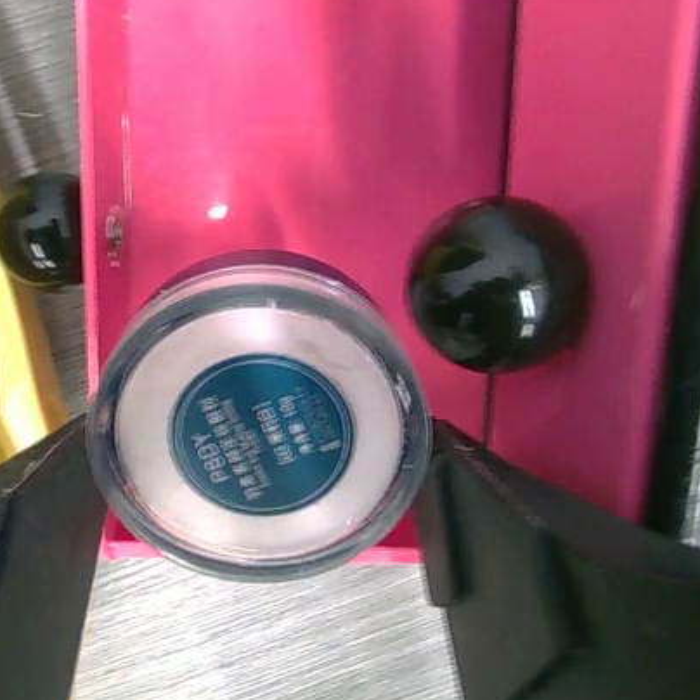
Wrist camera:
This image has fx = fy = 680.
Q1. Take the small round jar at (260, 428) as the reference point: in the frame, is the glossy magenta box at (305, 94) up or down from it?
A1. up

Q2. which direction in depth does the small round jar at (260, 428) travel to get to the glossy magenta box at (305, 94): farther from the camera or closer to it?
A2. farther

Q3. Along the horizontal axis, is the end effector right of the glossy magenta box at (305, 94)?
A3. no

